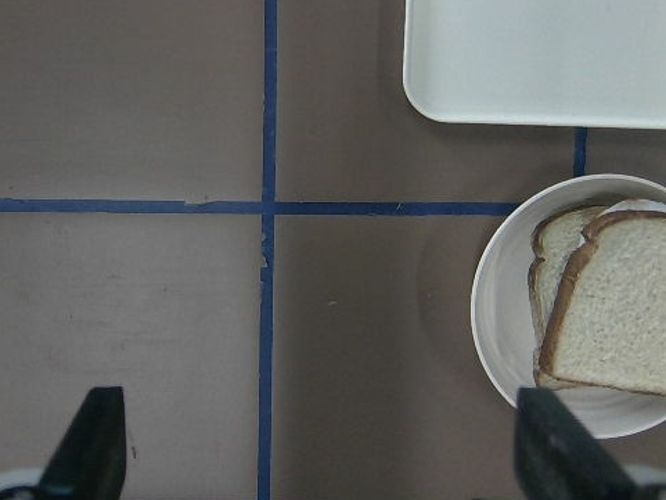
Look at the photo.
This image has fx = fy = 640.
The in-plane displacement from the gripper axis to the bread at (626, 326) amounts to 248 mm to the right and 89 mm down.
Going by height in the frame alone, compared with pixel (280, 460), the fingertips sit higher.
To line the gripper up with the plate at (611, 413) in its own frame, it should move 252 mm to the right and 165 mm down.
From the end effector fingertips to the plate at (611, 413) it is 438 mm.
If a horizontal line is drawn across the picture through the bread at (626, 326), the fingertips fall below it.
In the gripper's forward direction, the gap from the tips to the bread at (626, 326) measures 301 mm.
